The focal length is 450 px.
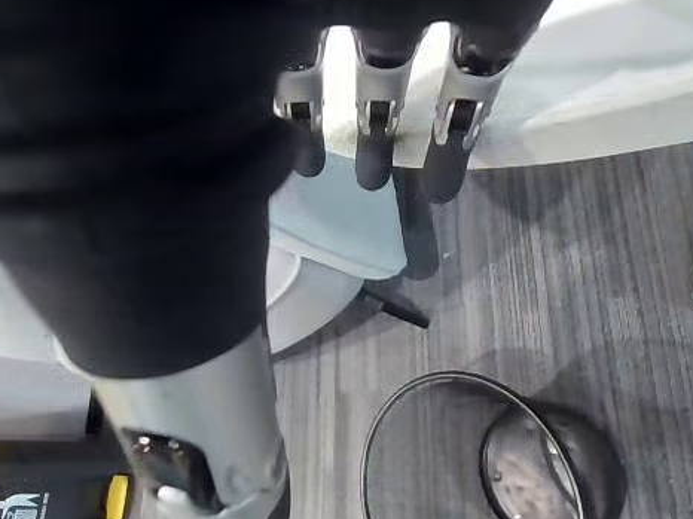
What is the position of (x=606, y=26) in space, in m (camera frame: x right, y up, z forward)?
(0.054, 0.049, 0.100)

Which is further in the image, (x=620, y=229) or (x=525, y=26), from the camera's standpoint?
(x=620, y=229)

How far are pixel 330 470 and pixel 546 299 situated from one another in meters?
0.483

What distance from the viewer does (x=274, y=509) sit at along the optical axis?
77 mm

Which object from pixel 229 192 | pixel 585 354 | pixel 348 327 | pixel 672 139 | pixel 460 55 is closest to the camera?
pixel 229 192

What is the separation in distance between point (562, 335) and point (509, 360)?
0.082m

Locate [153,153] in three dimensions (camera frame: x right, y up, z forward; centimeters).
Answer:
(-1.7, 0.9, 3.9)

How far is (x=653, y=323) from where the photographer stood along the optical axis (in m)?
0.571

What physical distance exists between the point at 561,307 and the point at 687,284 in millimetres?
143

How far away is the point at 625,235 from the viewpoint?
0.622m

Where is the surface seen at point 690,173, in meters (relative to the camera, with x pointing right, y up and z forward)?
(0.431, 0.107, 0.592)

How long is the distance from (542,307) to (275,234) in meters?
0.413

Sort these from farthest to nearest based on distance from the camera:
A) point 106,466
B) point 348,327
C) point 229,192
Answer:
point 106,466 → point 348,327 → point 229,192

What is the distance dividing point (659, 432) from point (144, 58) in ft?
2.169

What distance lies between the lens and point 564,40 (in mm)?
102

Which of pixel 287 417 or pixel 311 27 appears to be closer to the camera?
pixel 311 27

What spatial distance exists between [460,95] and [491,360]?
0.645 m

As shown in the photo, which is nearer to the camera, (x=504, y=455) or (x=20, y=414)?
(x=504, y=455)

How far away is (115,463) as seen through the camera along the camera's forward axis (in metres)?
1.230

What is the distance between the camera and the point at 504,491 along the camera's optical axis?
1.987 feet

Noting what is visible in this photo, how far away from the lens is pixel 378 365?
81.5 cm

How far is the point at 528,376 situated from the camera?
64.7cm

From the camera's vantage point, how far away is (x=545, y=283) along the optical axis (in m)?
0.673
